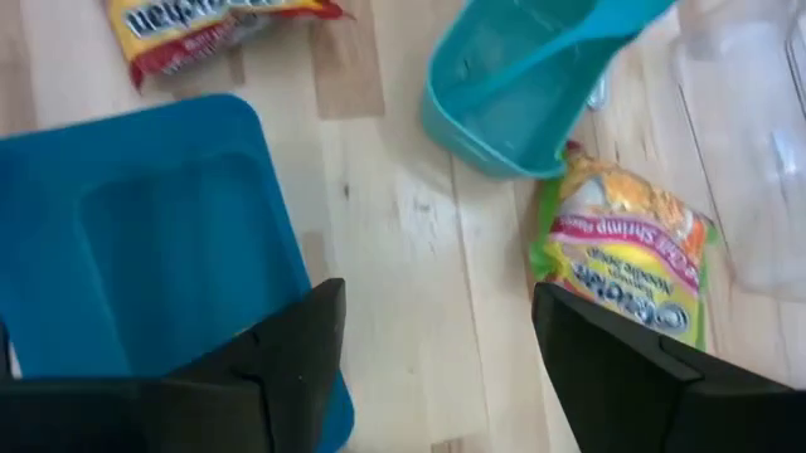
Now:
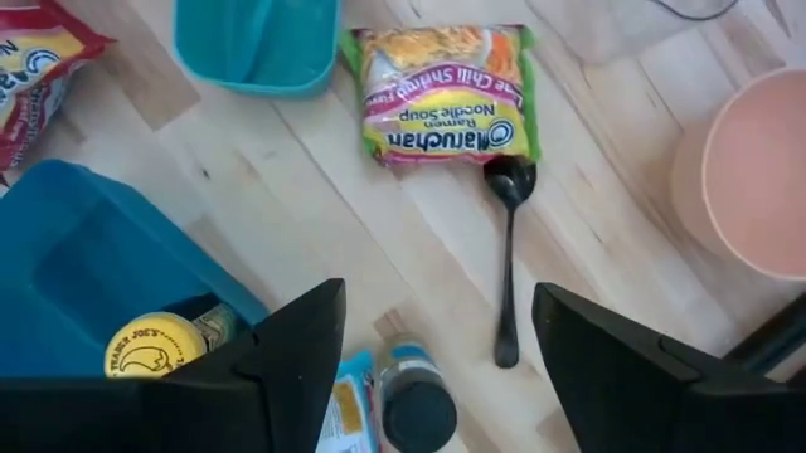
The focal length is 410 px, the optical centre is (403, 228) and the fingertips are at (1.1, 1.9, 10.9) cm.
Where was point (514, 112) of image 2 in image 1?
[694, 305]
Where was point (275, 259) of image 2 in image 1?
[368, 323]
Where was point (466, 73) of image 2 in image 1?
[665, 242]
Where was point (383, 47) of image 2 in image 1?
[601, 175]
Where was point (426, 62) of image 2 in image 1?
[635, 212]
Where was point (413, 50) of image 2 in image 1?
[627, 195]
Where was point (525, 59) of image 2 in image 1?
[706, 254]
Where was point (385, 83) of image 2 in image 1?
[590, 210]
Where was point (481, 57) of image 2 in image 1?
[680, 234]
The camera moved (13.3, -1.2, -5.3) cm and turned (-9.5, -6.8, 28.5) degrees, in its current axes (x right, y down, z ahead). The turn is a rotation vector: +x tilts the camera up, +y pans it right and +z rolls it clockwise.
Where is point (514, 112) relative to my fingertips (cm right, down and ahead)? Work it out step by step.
Same point in image 1: (694, 305)
Lens distortion: small
Corrected for the turn = (694, 305) rotated by (9.5, 6.8, -28.5) degrees = (762, 66)
Parallax in x = 762 - 514 = 248 px
Pixels from centre = 762 - 403 = 359 px
Depth = (focal length × move right - pixels from centre × move ahead) / parallax = (410 × 13.3 - 359 × (-5.3)) / 248 = (5453 - (-1902.7)) / 248 = 7355.7 / 248 = 29.7 cm
Right of the camera = (x - centre x) × depth / focal length = (514 - 403) × 29.7 / 410 = 8.0 cm
Down from the camera = (y - centre y) × depth / focal length = (112 - 228) × 29.7 / 410 = -8.4 cm
From the fingertips = (right, down, depth) - fingertips = (8.0, -8.4, 29.7) - (1.1, 1.9, 10.9) = (6.9, -10.3, 18.8) cm
Would the fingertips close on that exact spot? no
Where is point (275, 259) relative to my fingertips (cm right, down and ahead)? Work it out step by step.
Same point in image 1: (368, 323)
Lens distortion: small
Corrected for the turn = (368, 323) rotated by (9.5, 6.8, -28.5) degrees = (447, 249)
Parallax in x = 447 - 275 = 172 px
Pixels from centre = 447 - 403 = 44 px
Depth = (focal length × move right - pixels from centre × move ahead) / parallax = (410 × 13.3 - 44 × (-5.3)) / 172 = (5453 - (-233.2)) / 172 = 5686.2 / 172 = 33.1 cm
Right of the camera = (x - centre x) × depth / focal length = (275 - 403) × 33.1 / 410 = -10.3 cm
Down from the camera = (y - centre y) × depth / focal length = (259 - 228) × 33.1 / 410 = 2.5 cm
From the fingertips = (right, down, depth) - fingertips = (-10.3, 2.5, 33.1) - (1.1, 1.9, 10.9) = (-11.4, 0.6, 22.2) cm
Would the fingertips close on that exact spot? no
